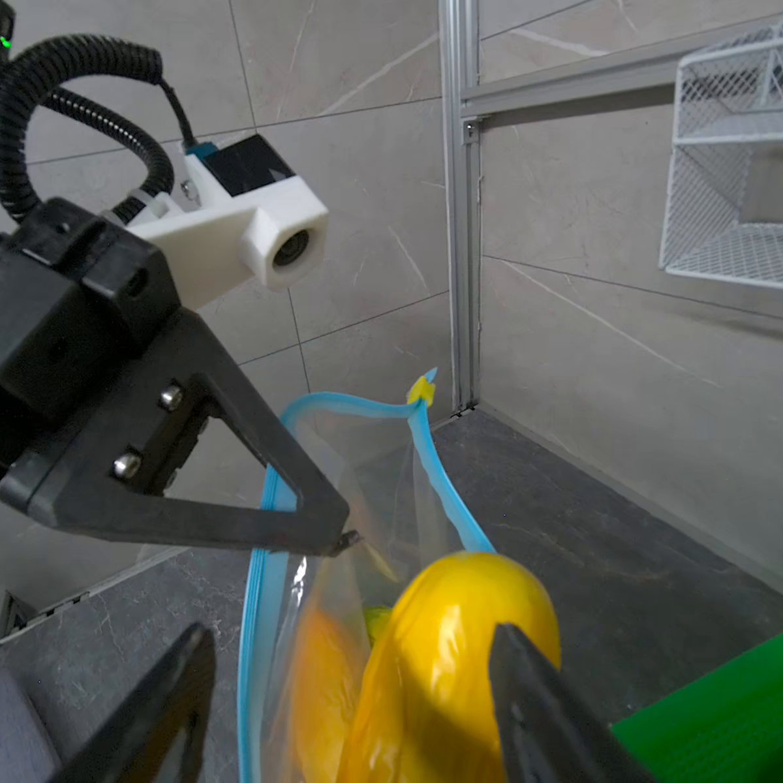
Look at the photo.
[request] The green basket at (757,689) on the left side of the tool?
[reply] No
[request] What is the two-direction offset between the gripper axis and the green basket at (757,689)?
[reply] You'd move 0.241 m right and 0.181 m down.
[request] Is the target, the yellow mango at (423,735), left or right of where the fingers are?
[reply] Pretty sure it's right.
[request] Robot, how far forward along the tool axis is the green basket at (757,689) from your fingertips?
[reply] The green basket at (757,689): 0.102 m.
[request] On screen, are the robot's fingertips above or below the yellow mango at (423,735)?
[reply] In the shot, the robot's fingertips are above the yellow mango at (423,735).
